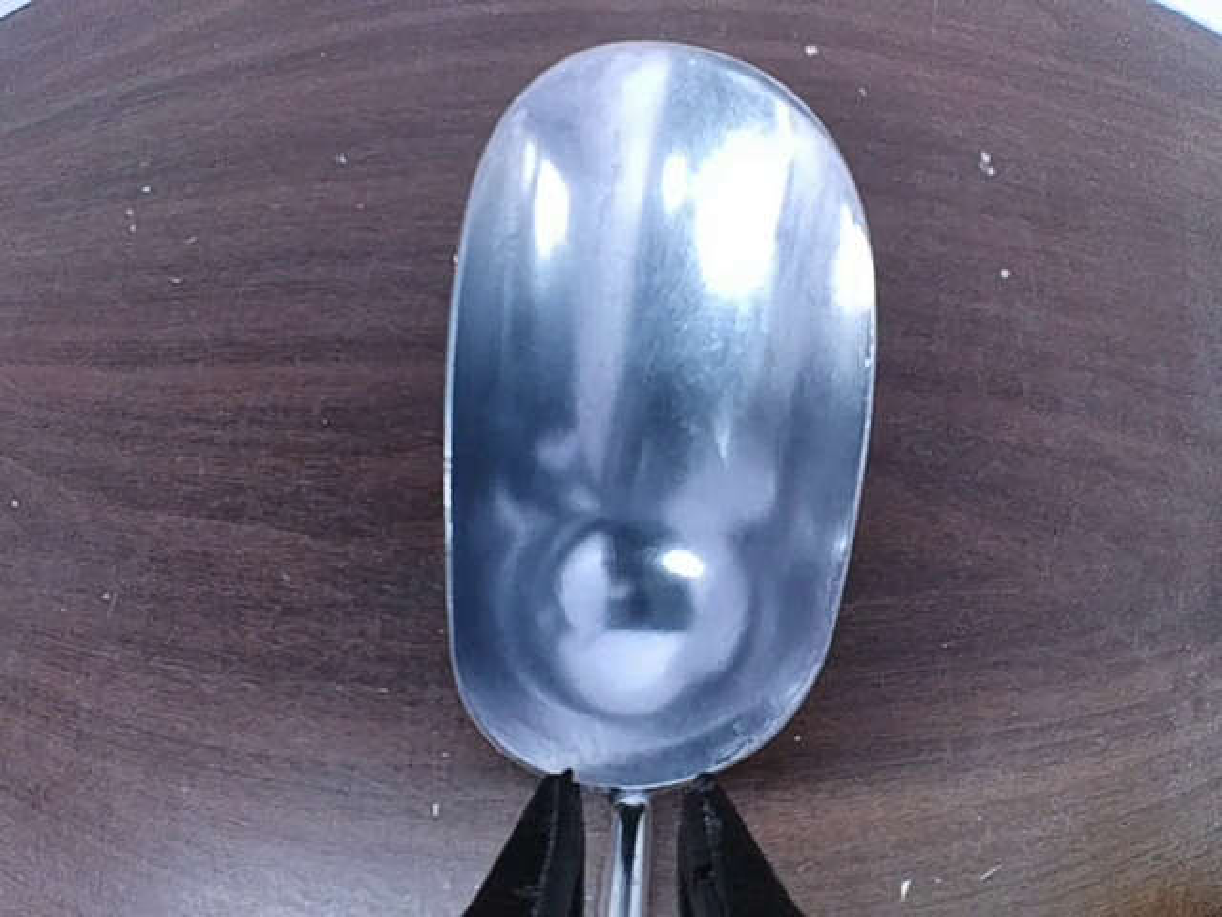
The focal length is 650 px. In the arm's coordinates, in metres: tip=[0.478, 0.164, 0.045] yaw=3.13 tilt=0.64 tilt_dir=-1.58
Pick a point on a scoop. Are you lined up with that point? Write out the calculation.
Scoop: pixel (659, 400)
Going straight down, the gripper lands at: (631, 755)
Offset right in the picture ≈ 0.005 m
Offset up in the picture ≈ 0.065 m
Picture right, in the arm's axes = (cos(yaw), sin(yaw)) = (cos(3.13), sin(3.13)) = (-1.000, 0.012)
Picture up, in the arm's axes = (-sin(yaw), cos(yaw)) = (-0.012, -1.000)
Move = offset right * picture right + offset up * picture up = 0.005 * (-1.000, 0.012) + 0.065 * (-0.012, -1.000) = (-0.006, -0.065) m
Goal = tip + move = (0.478, 0.164) + (-0.006, -0.065) = (0.472, 0.099) m
Length of the move = sqrt((-0.006)^2 + (-0.065)^2) = 0.065 m
Lined up (within 0.02 m)? 0.065 >= 0.02, so no
